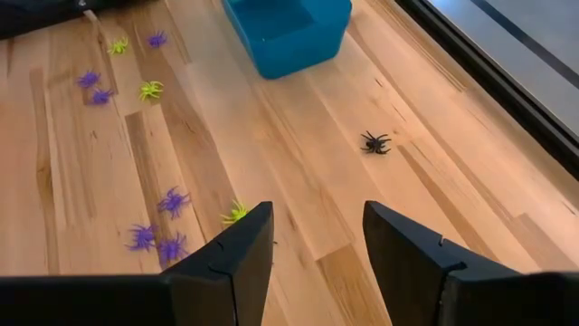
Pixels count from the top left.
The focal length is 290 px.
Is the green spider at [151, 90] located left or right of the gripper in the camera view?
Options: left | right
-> left
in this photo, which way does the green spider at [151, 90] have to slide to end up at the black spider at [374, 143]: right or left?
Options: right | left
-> right
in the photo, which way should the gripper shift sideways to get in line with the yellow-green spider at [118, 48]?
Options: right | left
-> left
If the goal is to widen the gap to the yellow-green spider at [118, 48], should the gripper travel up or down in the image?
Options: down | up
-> down
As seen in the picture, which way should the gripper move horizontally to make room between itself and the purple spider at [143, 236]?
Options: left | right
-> right
